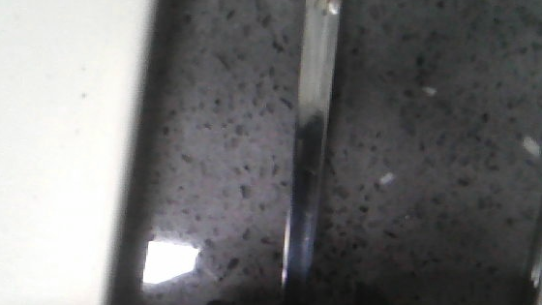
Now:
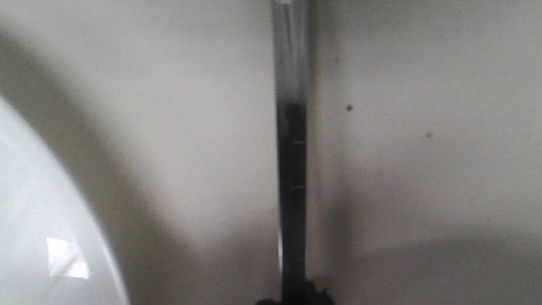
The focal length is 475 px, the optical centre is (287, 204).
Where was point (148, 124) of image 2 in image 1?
out of view
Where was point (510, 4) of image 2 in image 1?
out of view
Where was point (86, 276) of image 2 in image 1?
out of view
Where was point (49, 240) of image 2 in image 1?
out of view
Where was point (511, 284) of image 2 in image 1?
out of view
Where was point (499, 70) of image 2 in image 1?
out of view
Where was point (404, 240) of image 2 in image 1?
out of view
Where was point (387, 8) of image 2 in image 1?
out of view
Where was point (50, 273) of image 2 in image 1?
out of view
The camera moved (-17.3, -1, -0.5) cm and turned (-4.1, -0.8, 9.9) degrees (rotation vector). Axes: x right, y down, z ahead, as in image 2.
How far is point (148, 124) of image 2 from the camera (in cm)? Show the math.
Same point in image 1: out of view, so can't triangulate
Estimated depth ≈ 12.0 cm
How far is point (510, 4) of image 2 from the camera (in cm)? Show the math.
Same point in image 1: out of view, so can't triangulate
Estimated depth ≈ 11.6 cm
